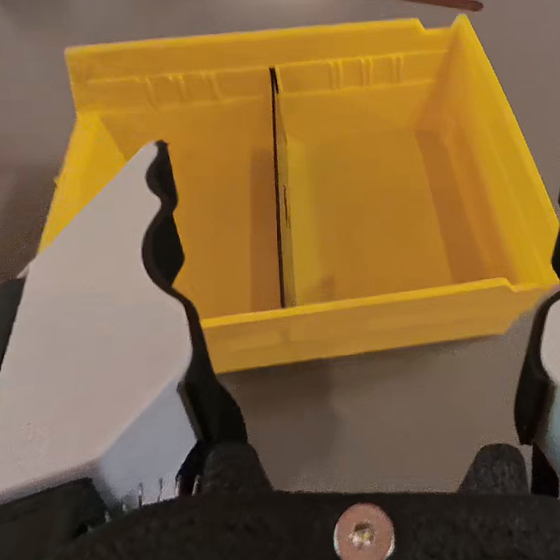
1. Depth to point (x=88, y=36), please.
about 53.1 cm
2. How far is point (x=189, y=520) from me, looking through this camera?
about 5.9 cm
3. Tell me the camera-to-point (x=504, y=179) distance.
about 29.1 cm
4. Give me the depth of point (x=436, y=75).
about 36.3 cm
